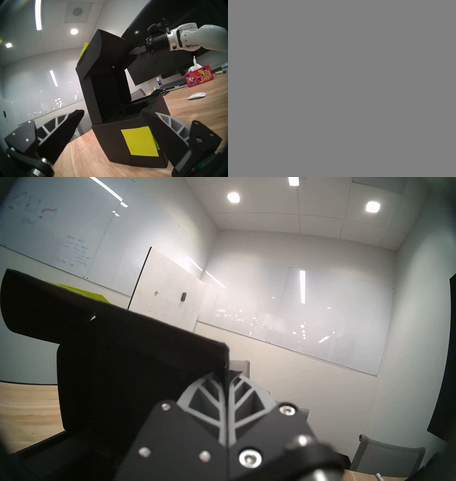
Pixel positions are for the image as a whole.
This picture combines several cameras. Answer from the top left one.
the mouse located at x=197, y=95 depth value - 16.4 inches.
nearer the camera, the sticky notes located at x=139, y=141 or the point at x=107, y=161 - The sticky notes located at x=139, y=141.
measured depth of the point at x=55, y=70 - 95.4 inches.
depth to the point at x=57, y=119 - 2.9 inches.
